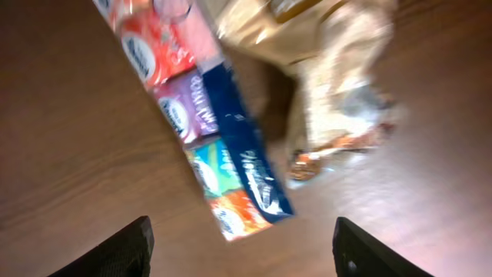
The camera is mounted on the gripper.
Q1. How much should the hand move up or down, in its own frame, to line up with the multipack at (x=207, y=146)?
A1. Down: 21 millimeters

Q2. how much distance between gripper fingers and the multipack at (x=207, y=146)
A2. 119 millimeters

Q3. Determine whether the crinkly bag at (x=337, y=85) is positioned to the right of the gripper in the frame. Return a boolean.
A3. True

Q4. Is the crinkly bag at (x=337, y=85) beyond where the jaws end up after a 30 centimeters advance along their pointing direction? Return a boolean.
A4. False

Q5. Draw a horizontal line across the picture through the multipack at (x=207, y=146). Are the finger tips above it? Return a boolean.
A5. False

